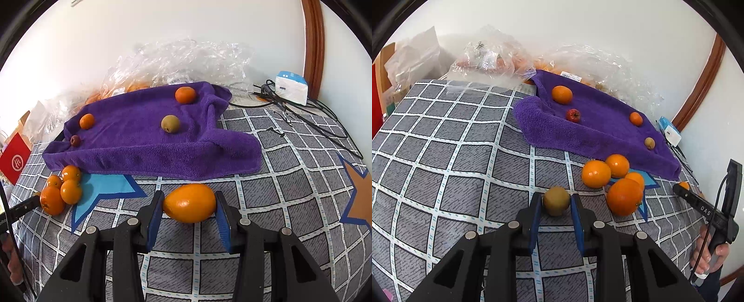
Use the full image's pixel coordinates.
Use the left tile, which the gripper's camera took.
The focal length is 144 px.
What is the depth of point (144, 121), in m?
0.244
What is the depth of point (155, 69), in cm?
34.6
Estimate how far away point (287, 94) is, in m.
0.264
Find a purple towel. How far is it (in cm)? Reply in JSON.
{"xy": [144, 139], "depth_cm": 20.6}
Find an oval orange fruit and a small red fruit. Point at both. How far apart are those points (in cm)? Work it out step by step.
Oval orange fruit: pixel (189, 202), depth ≈ 9.4 cm
Small red fruit: pixel (75, 140), depth ≈ 21.4 cm
Difference across the image ≈ 23.0 cm
Depth difference = 21.4 - 9.4 = 12.0 cm
Total distance = √(difference across the image² + depth difference²) = √(23.0² + 12.0²) = 25.9 cm
